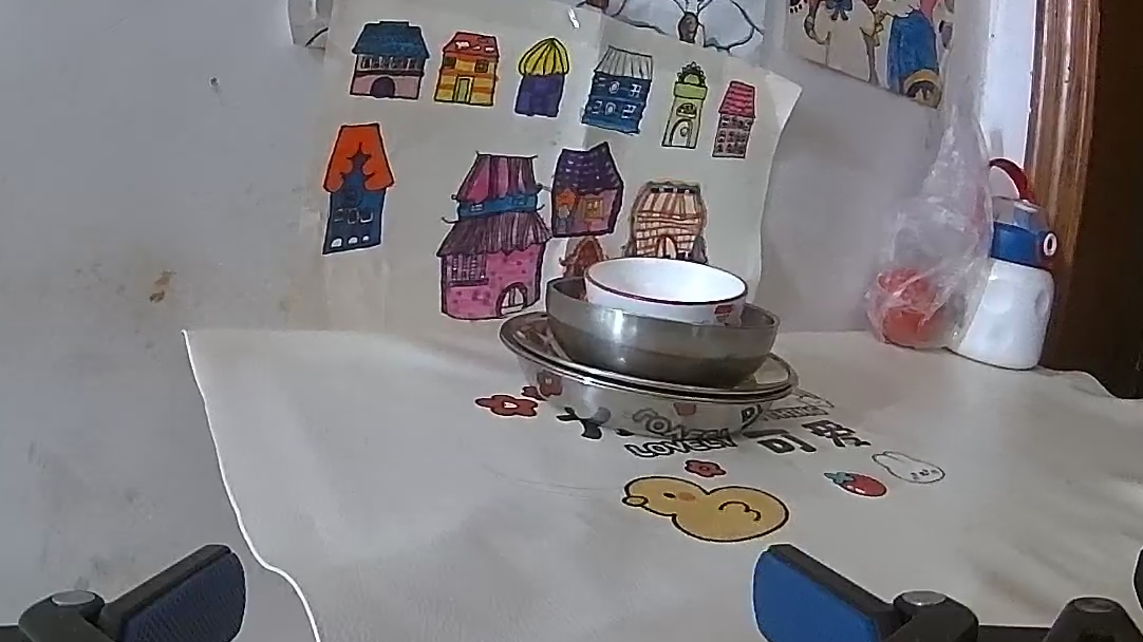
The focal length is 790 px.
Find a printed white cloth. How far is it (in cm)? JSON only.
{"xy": [522, 585], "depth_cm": 24.0}
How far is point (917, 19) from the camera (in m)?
0.645
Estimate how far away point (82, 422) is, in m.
0.432
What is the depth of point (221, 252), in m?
0.443
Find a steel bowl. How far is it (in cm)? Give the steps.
Location: (622, 342)
Opposite edges: (550, 320), (770, 354)
Span in pixels = √((770 - 550)² + (354 - 320)²) = 223 px
True span ≈ 11.6 cm
Depth = focal length · true span / span in pixels = 790 · 11.6 / 223 = 41.1 cm
